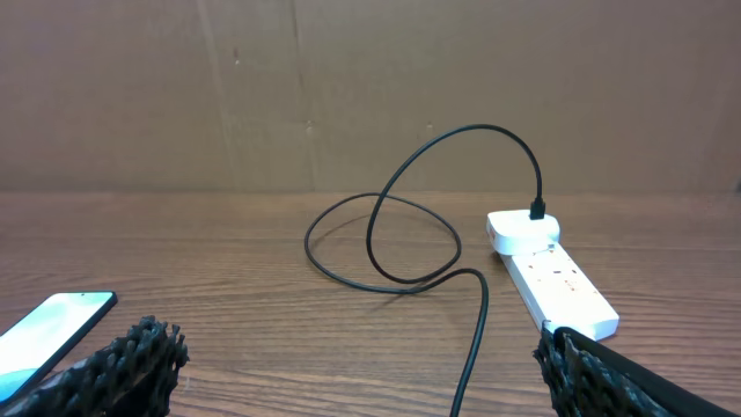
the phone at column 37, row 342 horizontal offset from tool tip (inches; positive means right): -12.0
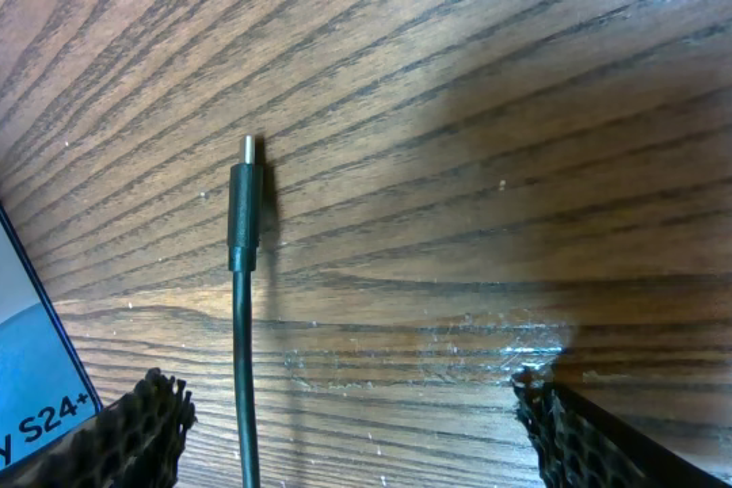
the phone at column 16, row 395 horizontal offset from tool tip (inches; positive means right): -5.4
